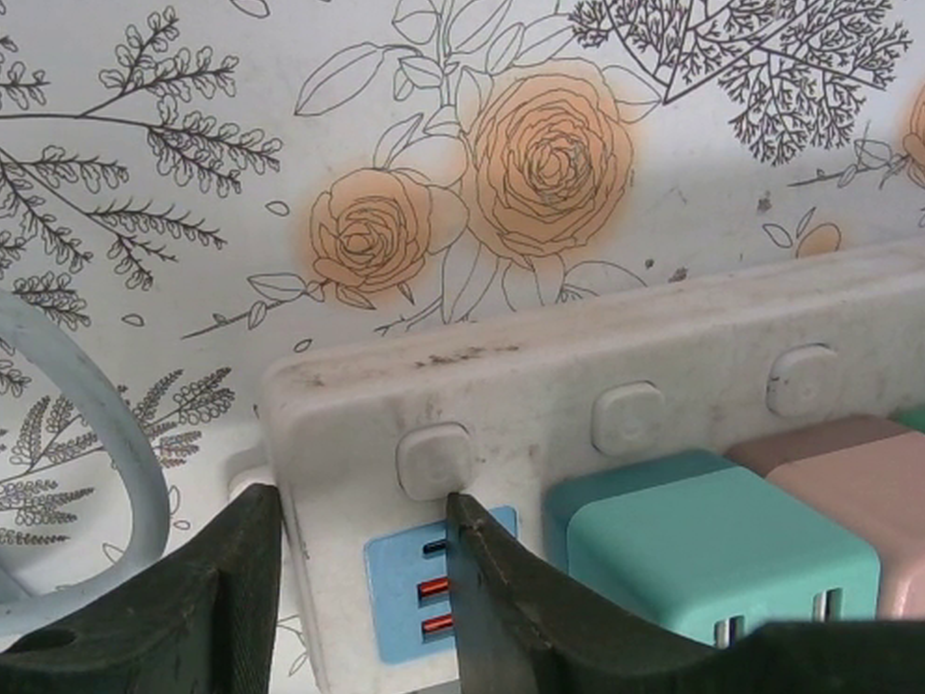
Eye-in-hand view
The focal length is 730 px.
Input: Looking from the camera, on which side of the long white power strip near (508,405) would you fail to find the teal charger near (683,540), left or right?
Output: left
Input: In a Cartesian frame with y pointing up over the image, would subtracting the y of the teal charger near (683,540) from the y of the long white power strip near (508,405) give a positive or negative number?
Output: positive
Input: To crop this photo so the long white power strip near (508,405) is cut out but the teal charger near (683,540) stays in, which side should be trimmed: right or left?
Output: left
